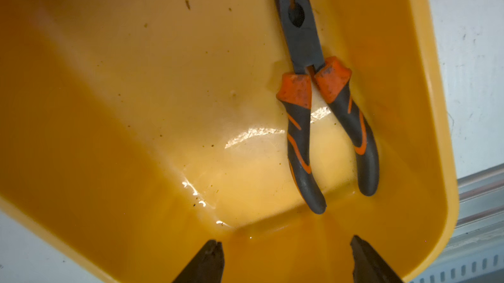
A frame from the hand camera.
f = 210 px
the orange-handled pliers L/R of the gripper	right
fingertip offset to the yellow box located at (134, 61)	8.6 cm left, 6.7 cm up, 6.4 cm forward
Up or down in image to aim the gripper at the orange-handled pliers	up
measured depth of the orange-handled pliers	11.6 cm
